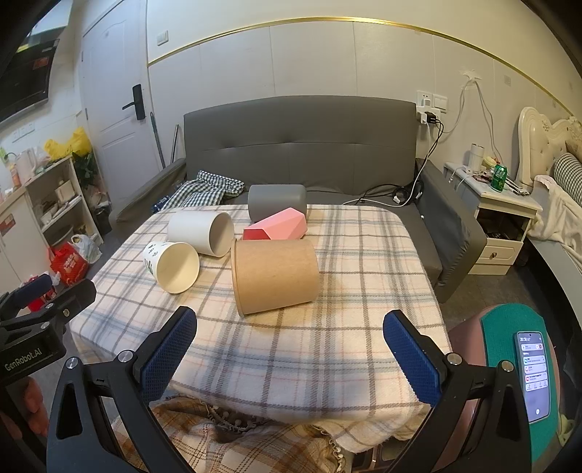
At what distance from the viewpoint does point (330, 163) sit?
0.924 m

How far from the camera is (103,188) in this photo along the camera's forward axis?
1452mm

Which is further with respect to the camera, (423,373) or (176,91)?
(176,91)

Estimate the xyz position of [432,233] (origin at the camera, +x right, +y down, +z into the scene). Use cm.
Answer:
(50.6, -3.7, 68.7)

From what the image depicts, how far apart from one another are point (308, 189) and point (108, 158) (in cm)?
165.7

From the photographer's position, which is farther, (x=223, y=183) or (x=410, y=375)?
(x=223, y=183)

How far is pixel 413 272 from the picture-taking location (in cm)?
29.0

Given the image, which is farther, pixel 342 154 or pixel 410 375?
pixel 342 154

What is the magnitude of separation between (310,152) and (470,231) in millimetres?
708

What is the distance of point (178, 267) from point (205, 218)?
8.3 cm

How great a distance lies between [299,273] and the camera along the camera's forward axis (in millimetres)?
219

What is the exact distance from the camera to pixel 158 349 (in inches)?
2.66

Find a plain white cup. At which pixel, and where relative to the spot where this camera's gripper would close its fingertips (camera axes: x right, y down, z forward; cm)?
[202, 229], offset (-13.0, -5.8, 17.9)

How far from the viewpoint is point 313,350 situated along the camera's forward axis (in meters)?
0.213

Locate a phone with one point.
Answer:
(533, 370)

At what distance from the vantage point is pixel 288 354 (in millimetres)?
210

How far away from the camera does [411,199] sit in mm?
872

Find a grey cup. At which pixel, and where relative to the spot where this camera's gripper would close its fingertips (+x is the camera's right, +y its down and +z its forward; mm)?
[278,202], offset (-24, -108, 254)

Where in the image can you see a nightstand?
(498, 226)

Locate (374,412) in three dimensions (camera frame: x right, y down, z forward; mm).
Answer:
(75, 153, 151)

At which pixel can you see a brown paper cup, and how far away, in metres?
[275, 276], 0.213 metres

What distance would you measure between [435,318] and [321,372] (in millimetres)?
154

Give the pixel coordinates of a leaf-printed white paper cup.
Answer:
(172,265)
